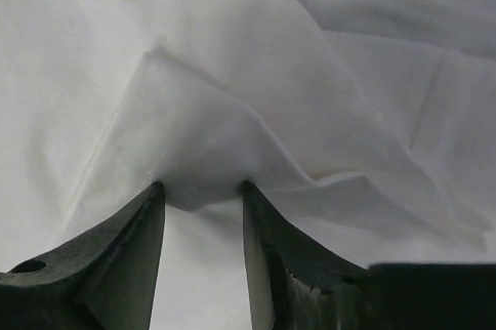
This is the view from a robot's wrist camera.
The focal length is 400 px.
<question>Teleop check — nudging the hand 49 millimetres forward, would it still be short of the cloth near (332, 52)? Return JSON.</question>
<answer>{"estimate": false}</answer>
<question>Is the gripper lined up with the cloth to within 30 millimetres? Return JSON.</question>
<answer>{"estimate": false}</answer>
